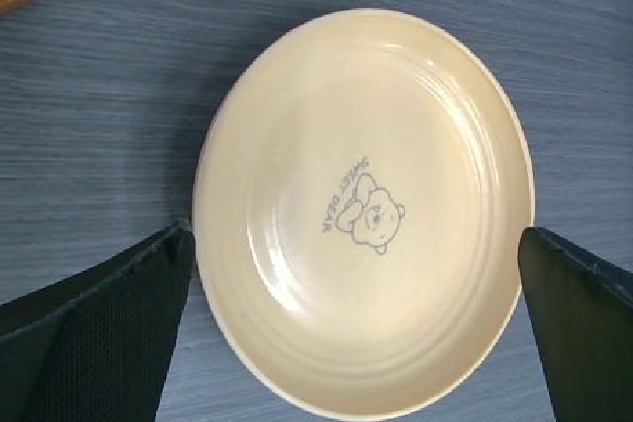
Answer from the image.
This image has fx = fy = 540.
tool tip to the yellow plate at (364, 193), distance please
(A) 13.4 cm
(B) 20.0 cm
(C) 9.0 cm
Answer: A
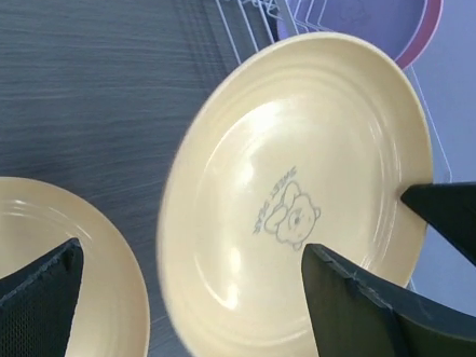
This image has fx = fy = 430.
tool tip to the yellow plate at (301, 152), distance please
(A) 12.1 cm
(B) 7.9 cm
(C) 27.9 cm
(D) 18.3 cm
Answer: A
